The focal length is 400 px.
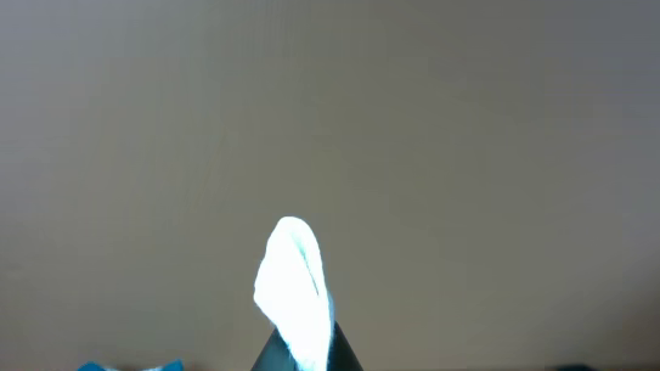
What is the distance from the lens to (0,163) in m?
0.50

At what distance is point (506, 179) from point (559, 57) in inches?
7.10

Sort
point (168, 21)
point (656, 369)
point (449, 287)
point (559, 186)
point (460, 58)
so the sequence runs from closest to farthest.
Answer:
point (168, 21)
point (460, 58)
point (559, 186)
point (449, 287)
point (656, 369)

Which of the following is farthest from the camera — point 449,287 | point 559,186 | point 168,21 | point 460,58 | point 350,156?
point 449,287

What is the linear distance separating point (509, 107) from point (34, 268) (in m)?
0.74

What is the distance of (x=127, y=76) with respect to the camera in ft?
1.56

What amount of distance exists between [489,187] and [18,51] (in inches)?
25.72

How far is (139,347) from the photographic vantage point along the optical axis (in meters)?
0.67

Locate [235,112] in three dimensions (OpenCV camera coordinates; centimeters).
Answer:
(-12.4, -9.5, 51.2)

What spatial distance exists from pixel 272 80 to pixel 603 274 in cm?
69.1

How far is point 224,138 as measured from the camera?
1.725 feet

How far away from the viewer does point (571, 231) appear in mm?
681

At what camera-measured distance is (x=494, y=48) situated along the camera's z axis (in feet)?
1.68

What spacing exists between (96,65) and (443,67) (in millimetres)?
429

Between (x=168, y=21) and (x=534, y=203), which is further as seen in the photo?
(x=534, y=203)

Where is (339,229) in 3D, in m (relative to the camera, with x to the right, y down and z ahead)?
(0.014, 0.069, 0.617)

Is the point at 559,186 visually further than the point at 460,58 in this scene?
Yes

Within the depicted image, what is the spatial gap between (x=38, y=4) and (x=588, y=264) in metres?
0.91

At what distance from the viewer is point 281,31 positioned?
1.550 feet

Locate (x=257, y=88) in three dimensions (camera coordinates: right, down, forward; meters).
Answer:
(-0.093, -0.123, 0.501)

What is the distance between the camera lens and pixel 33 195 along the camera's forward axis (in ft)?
1.72

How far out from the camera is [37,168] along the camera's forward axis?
1.674ft

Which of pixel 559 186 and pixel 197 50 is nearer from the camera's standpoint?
pixel 197 50
